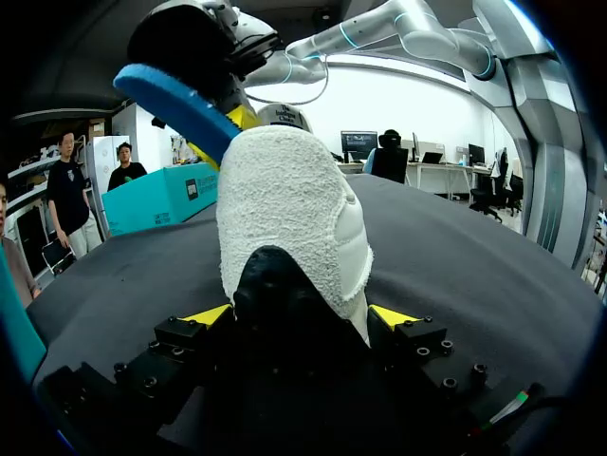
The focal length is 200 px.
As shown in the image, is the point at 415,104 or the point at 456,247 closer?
the point at 456,247

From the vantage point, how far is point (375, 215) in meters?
0.331

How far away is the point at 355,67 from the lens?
247.7 cm

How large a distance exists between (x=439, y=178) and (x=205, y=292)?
4.100 metres

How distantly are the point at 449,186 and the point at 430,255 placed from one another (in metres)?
4.137

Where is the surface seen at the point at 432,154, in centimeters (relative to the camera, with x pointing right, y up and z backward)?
(211.5, 126.3, -255.5)

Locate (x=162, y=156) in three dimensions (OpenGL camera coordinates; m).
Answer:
(-2.665, 1.458, -2.949)

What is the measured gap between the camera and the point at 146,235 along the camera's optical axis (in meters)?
0.368

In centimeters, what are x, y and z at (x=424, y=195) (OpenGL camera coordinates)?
(32.4, 9.9, -45.3)

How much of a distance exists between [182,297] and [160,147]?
13.541 ft

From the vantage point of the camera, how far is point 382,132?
112.98 inches

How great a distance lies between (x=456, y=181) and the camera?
3057 millimetres

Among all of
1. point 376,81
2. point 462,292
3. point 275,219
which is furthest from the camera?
point 376,81

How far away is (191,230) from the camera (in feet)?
1.164

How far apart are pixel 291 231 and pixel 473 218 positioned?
37.8cm

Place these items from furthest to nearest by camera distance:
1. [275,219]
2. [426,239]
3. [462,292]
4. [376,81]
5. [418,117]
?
[418,117]
[376,81]
[426,239]
[462,292]
[275,219]

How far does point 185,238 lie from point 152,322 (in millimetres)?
215

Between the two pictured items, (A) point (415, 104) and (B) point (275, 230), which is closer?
(B) point (275, 230)

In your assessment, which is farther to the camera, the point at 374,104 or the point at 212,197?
the point at 374,104

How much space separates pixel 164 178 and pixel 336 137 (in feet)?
10.005

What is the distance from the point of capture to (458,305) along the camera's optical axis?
111mm

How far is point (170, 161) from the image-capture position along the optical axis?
9.832 ft

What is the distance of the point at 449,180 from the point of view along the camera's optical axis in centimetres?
306.4
